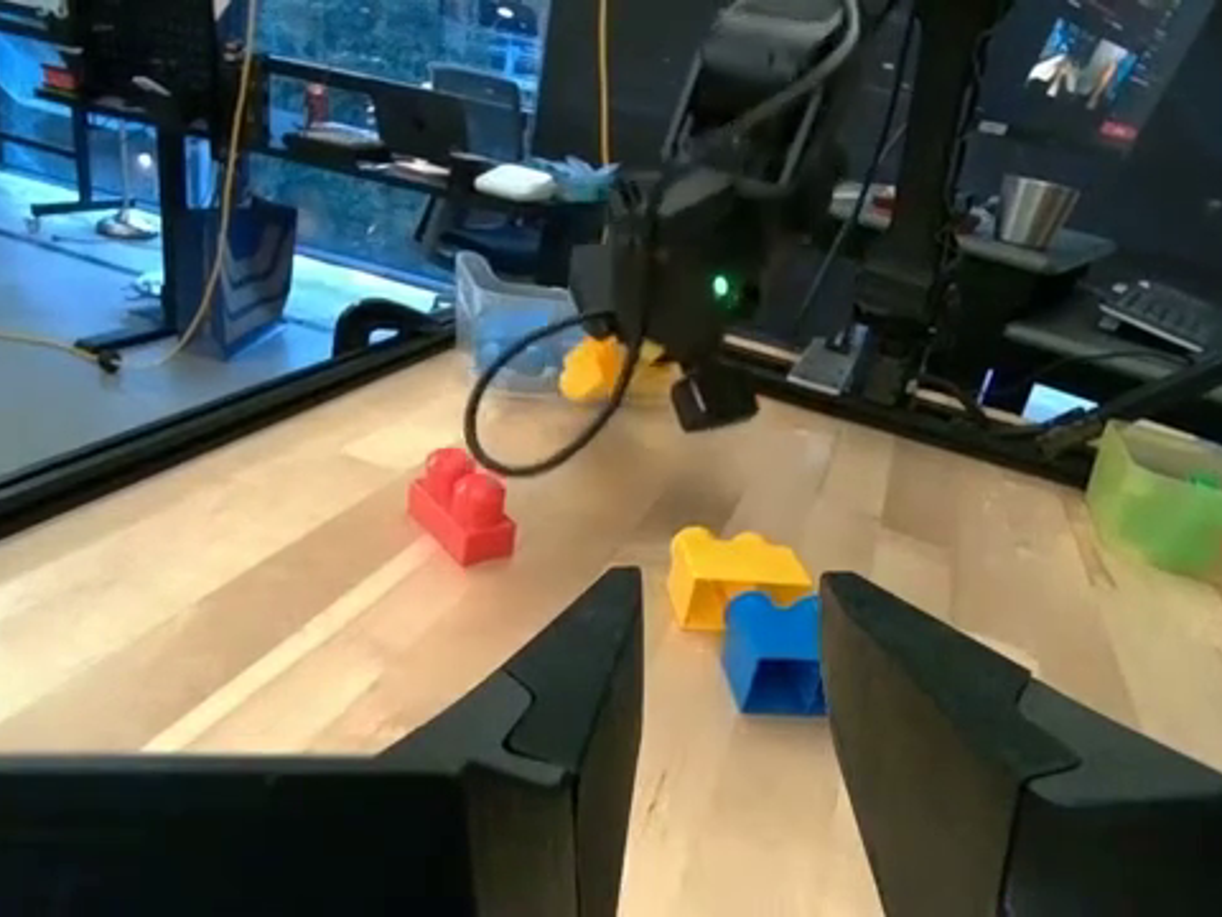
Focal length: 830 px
Operator: Does the red block at pixel [456, 495] appear to the left or to the right of the blue block at pixel [772, 635] in the frame?
Robot: Left
Operator: Is the red block at pixel [456, 495] over 2 centimeters across? True or false?
Robot: True
